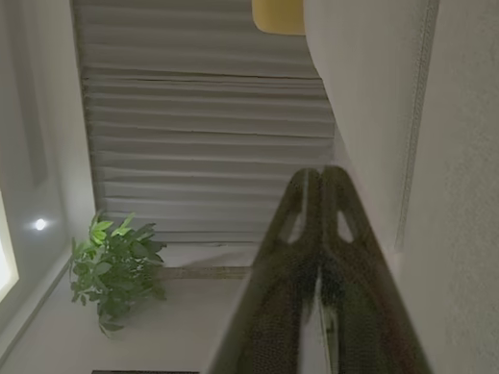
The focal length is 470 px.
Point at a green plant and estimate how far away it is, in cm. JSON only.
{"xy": [112, 270], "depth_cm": 329.5}
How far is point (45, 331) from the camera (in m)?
3.213
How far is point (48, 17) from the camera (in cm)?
344.2
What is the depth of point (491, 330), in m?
0.247
